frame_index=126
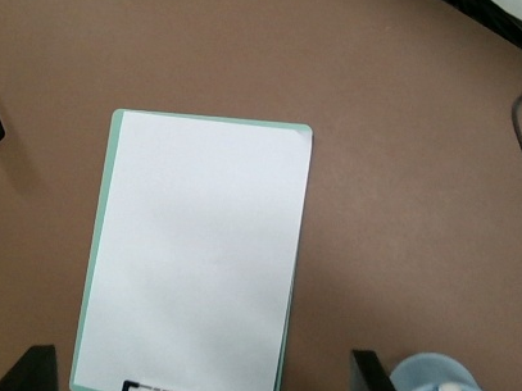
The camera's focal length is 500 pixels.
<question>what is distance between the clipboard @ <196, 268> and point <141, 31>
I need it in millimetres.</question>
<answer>270</answer>
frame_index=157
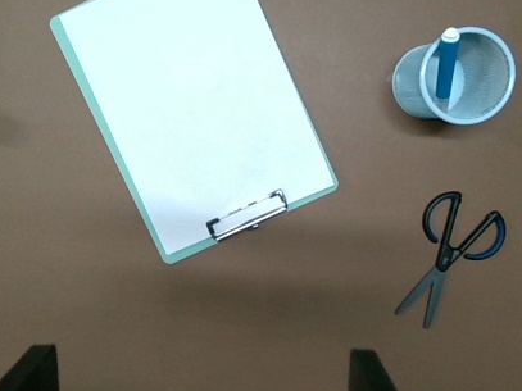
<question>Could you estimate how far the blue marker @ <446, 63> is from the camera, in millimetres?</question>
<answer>469</answer>
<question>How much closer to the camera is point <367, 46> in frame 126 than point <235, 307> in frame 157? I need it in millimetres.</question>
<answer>95</answer>
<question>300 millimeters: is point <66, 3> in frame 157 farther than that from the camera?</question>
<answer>yes</answer>
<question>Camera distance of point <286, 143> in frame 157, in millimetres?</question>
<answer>561</answer>
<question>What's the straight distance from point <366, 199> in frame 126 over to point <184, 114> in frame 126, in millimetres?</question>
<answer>208</answer>
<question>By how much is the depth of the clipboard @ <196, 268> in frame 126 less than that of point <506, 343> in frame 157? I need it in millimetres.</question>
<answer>96</answer>
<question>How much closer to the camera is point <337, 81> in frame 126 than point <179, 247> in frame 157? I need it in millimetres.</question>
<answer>79</answer>
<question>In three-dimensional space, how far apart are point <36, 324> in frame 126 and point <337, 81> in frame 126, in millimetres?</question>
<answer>413</answer>
